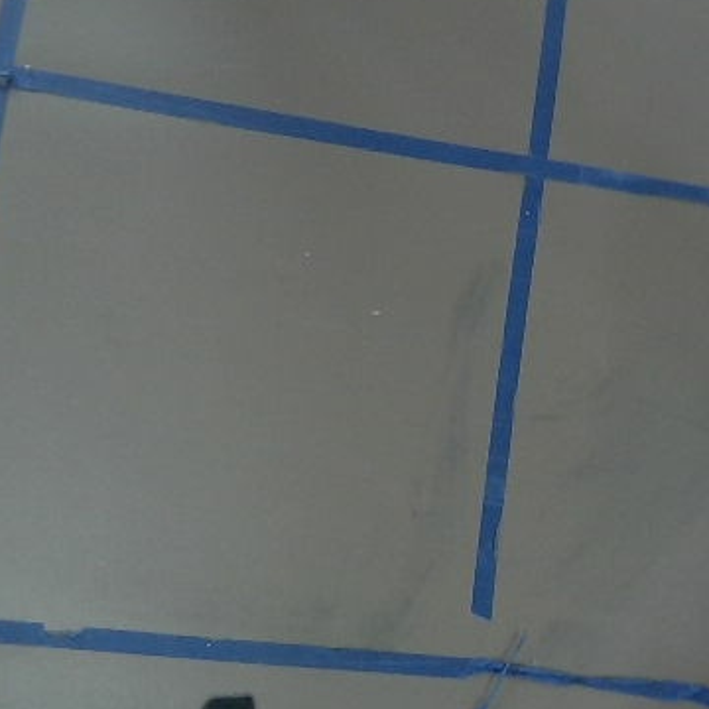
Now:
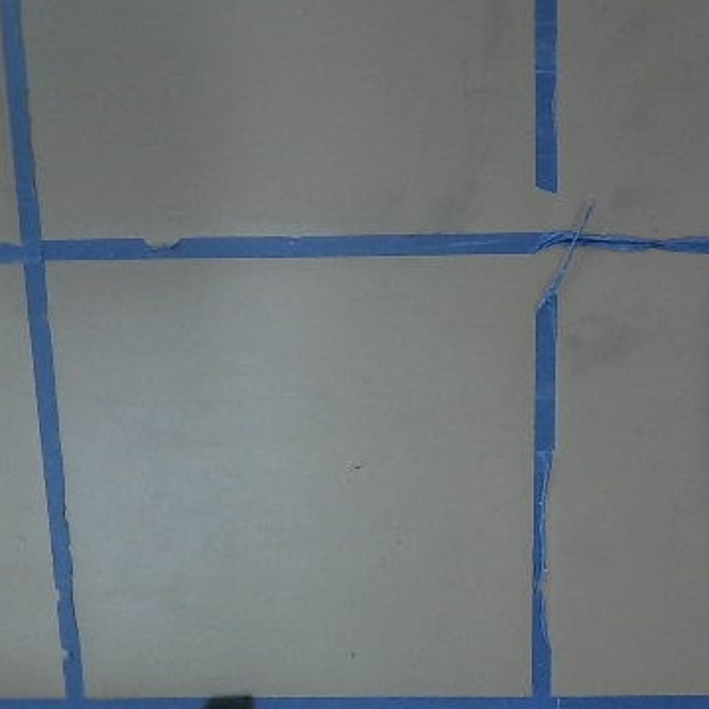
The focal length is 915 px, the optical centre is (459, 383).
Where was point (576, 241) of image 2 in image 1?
[504, 671]
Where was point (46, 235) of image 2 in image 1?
out of view
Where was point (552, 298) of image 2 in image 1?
out of view
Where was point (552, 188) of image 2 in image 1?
[486, 615]
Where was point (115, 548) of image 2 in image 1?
out of view
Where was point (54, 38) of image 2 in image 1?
out of view
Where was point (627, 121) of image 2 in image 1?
[565, 558]
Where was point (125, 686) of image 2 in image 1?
out of view
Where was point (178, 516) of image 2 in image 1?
out of view
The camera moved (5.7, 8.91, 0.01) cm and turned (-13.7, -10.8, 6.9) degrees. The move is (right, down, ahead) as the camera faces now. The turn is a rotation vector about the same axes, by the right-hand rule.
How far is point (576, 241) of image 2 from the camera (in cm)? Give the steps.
In image 1: (504, 671)
Lens distortion: small
Without the rotation = (504, 671) rotated by (13.7, 10.8, -6.9) degrees = (696, 431)
Shift in y = 431 - 241 = 190 px
Pixels from centre = 431 - 383 = 48 px
Depth = (focal length * move down - pixels from centre * move ahead) / shift = (915 * 8.91 - 48 * 0.01) / 190 = (8152.65 - 0.48) / 190 = 8152.17 / 190 = 42.9 cm
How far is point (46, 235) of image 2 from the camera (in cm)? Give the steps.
In image 1: out of view, so can't triangulate
Estimated depth ≈ 43.3 cm
